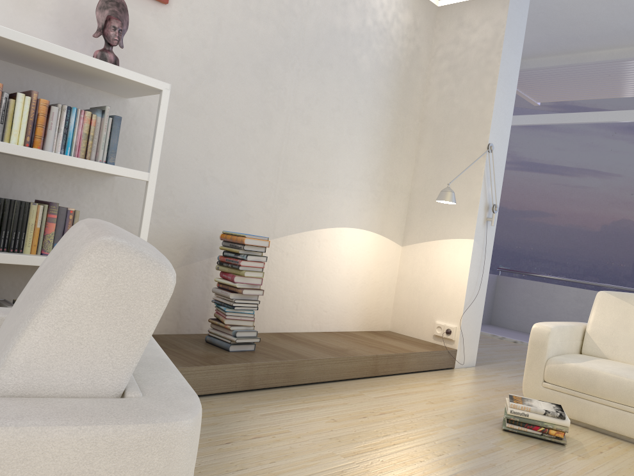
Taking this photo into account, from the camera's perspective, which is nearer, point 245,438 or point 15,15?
point 245,438

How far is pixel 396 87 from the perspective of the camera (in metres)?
4.91

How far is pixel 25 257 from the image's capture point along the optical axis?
2.48 m

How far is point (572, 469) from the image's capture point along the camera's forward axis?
267 cm

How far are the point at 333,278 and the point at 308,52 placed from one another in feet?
5.75

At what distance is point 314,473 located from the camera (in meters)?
2.19

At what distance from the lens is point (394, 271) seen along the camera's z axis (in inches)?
204

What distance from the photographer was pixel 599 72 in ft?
23.4

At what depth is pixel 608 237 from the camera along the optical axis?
1080cm

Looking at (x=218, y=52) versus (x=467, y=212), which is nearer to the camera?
(x=218, y=52)

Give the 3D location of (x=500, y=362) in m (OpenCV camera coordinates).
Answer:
(1.73, 1.18, 5.37)

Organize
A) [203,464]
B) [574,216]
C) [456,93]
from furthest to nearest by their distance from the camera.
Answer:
[574,216]
[456,93]
[203,464]

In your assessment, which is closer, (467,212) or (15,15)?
(15,15)

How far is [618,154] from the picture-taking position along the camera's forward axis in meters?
10.8

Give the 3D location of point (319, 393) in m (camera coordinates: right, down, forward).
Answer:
(0.01, 0.91, 3.34)

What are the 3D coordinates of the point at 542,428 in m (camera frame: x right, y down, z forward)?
(1.21, 1.03, 3.07)

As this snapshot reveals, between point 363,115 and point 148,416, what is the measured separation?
403 cm

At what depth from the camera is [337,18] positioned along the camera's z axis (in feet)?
14.2

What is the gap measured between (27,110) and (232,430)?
166cm

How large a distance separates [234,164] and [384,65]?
1781 millimetres

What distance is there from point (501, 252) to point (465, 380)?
23.2ft

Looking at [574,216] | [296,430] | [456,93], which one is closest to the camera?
[296,430]

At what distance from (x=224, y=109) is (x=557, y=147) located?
8.95 metres
